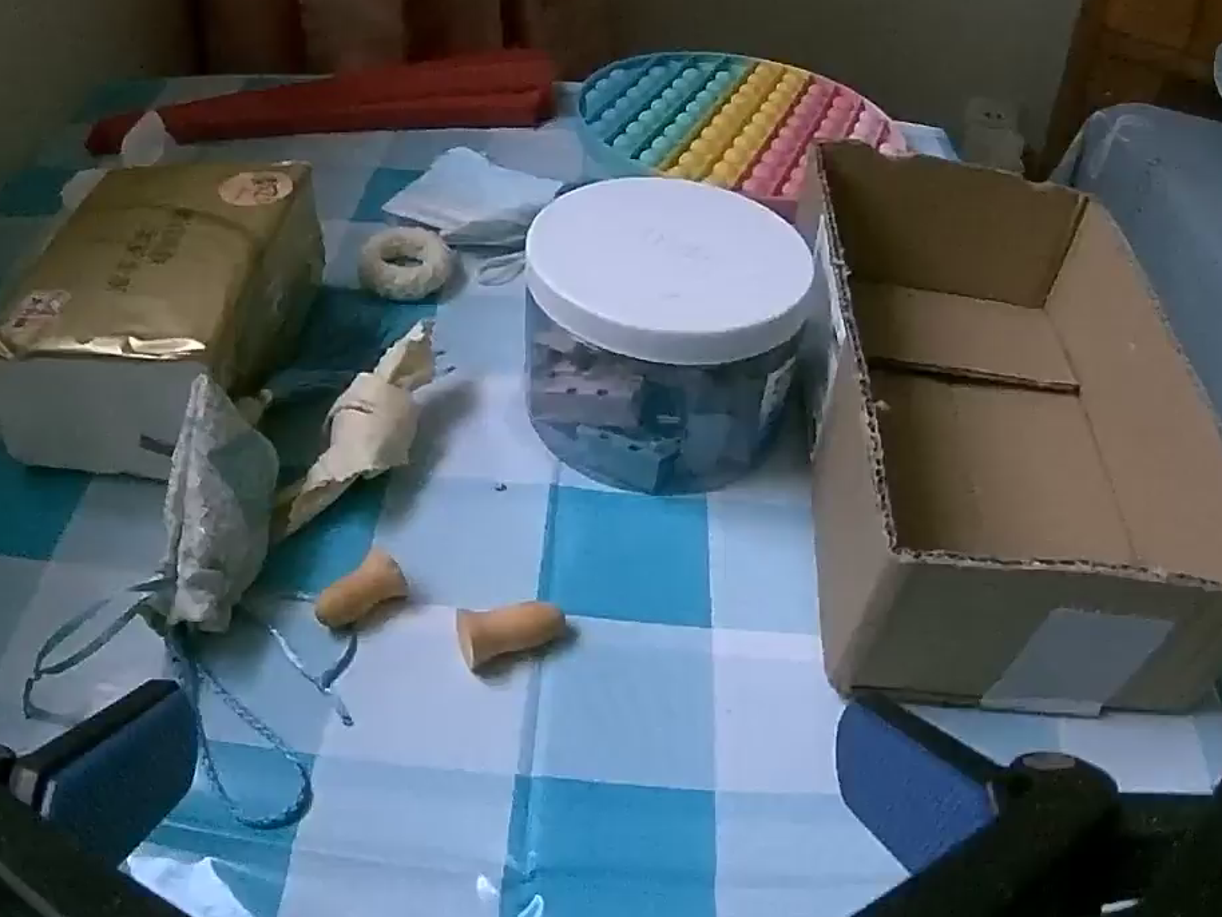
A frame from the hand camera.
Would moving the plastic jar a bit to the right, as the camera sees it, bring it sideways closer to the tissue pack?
no
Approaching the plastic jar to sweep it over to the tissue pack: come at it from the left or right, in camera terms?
right
